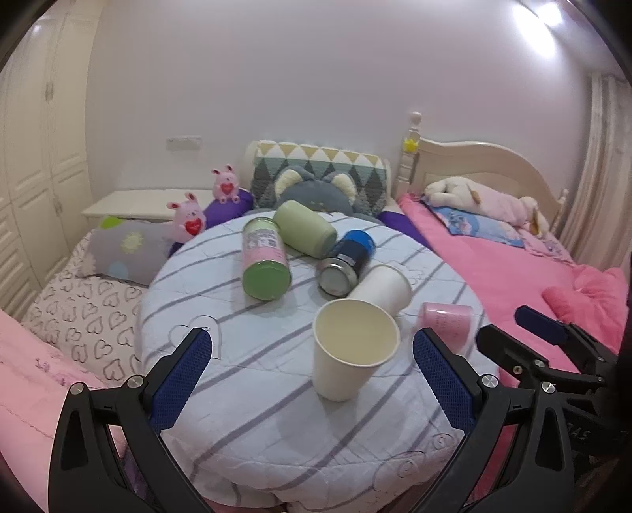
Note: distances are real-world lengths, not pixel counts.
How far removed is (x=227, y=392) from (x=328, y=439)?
10.6 centimetres

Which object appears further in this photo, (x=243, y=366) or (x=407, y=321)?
(x=407, y=321)

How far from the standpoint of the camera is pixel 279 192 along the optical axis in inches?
41.17

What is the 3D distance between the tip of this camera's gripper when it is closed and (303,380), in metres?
0.134

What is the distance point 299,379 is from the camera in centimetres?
23.0

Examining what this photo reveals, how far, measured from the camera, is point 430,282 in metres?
0.406

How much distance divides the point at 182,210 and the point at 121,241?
1.822 ft

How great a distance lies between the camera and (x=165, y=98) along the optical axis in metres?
1.003

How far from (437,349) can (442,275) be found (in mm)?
400

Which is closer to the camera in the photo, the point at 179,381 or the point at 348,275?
the point at 179,381

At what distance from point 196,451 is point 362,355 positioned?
19.1 centimetres

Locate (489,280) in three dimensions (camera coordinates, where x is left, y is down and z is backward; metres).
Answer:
(-0.650, 0.078, -0.708)

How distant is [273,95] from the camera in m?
1.051

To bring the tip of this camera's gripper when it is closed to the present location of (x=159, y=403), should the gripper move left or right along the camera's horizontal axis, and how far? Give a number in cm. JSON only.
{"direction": "left", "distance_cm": 5.0}

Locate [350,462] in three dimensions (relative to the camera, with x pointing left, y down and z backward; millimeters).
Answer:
(-35, 179, -157)

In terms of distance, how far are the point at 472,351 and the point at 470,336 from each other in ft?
0.098

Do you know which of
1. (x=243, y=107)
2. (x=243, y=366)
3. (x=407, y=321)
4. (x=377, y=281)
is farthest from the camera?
(x=243, y=107)

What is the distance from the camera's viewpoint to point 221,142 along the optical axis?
3.905 ft

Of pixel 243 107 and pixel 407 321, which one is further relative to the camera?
pixel 243 107

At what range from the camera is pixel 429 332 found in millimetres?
99

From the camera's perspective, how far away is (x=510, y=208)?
1.120 meters

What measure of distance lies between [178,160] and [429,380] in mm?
1570

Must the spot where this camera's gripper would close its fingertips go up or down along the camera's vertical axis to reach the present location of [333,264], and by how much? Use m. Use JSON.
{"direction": "up", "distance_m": 0.028}

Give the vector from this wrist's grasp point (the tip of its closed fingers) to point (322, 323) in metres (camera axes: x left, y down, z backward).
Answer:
(-0.011, 0.021, -0.077)

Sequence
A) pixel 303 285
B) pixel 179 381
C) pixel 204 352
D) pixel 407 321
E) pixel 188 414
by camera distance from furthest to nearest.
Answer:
pixel 303 285, pixel 407 321, pixel 188 414, pixel 204 352, pixel 179 381

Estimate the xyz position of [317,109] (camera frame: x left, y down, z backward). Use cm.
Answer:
(-3.7, -77.9, -109.5)

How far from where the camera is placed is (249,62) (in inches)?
36.72
